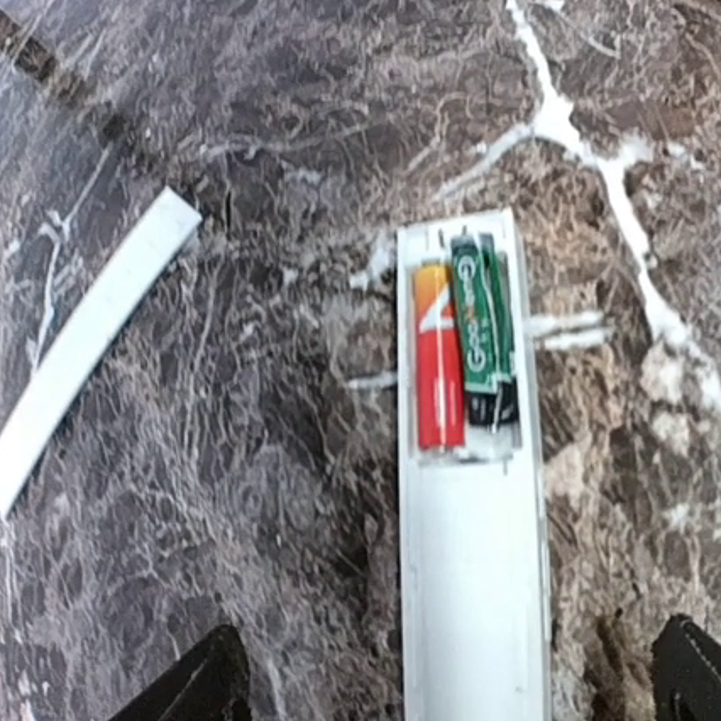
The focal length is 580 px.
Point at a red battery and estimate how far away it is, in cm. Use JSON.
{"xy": [440, 396], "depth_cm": 12.4}
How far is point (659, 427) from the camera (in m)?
0.130
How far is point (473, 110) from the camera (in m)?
0.175
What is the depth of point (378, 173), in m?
0.177
